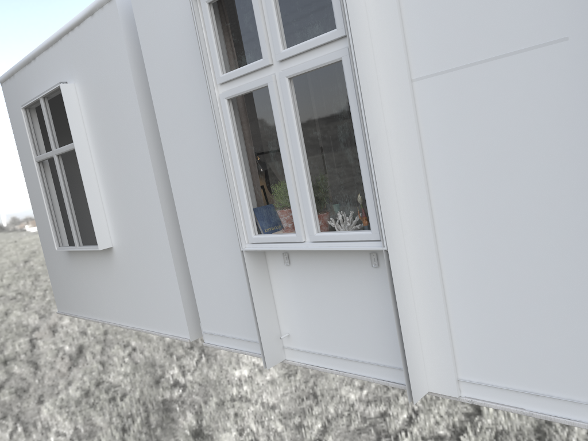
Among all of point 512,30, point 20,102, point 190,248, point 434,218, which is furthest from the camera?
point 20,102

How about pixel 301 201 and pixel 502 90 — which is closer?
pixel 502 90

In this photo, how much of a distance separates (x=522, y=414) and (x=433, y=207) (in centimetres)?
101

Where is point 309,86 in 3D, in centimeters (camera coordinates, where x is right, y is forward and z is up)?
(8, 260, 68)

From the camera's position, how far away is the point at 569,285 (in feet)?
6.73

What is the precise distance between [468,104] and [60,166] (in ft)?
13.5

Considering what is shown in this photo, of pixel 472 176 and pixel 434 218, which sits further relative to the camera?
pixel 434 218

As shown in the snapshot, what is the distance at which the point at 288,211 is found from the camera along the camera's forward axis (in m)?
2.90

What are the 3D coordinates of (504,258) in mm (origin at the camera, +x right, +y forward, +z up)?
(914, 2211, -171)

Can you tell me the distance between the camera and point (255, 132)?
295 centimetres

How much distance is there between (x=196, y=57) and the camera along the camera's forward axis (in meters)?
3.34

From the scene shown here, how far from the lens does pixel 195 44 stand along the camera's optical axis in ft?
10.9

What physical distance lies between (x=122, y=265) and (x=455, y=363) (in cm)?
328

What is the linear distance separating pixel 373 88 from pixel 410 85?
0.56 feet

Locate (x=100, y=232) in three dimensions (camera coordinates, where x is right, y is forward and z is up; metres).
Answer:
(-1.79, 4.70, -0.12)

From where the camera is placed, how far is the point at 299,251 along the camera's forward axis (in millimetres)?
2859

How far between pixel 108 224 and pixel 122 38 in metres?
1.70

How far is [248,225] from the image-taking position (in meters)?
3.13

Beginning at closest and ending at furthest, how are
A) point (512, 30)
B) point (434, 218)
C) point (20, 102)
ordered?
1. point (512, 30)
2. point (434, 218)
3. point (20, 102)

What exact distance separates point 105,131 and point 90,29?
829 mm

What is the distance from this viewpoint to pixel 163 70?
3626 mm

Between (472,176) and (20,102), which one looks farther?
(20,102)

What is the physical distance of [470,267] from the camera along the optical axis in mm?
2331
